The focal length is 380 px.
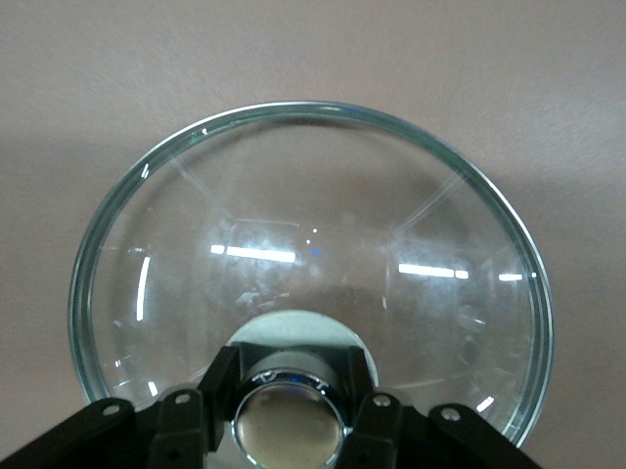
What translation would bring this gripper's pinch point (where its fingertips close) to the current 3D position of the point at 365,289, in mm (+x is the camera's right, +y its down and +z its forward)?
(37, -35, 40)

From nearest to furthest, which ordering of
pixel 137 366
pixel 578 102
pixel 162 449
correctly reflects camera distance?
pixel 162 449, pixel 578 102, pixel 137 366

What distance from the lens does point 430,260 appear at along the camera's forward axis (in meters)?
0.200

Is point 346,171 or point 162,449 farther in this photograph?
point 346,171

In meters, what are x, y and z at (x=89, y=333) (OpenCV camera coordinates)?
(-0.118, 0.050, 0.196)

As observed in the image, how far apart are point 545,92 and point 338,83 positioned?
4.06 inches

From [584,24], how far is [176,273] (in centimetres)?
24.0

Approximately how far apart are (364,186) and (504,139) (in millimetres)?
76

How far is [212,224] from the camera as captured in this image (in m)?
0.201

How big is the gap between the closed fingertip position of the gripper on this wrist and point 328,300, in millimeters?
54

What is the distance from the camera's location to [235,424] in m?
0.129

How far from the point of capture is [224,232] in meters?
0.202

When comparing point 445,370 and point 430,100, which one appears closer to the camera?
point 430,100

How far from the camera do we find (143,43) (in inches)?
7.49

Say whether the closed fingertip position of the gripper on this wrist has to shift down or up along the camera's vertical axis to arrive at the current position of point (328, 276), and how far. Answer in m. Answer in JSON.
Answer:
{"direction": "up", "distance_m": 0.042}

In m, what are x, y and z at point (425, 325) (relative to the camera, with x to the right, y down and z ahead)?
(0.060, 0.048, 0.207)

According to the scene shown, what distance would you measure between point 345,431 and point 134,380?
14.7 centimetres

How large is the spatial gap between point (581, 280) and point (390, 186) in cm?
12.0

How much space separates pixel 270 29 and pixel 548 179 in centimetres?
16.2

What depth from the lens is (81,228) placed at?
8.34 inches

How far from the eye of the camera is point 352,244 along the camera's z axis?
0.654ft

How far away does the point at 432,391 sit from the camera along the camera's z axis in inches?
8.41

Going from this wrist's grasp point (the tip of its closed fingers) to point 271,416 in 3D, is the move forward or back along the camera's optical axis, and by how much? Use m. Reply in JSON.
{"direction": "back", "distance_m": 0.036}

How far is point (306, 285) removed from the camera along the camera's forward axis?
205 millimetres

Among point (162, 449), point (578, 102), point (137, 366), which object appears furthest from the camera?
point (137, 366)

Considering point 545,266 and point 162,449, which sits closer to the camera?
point 162,449

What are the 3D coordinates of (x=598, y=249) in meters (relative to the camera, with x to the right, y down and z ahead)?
(0.153, 0.006, 0.203)
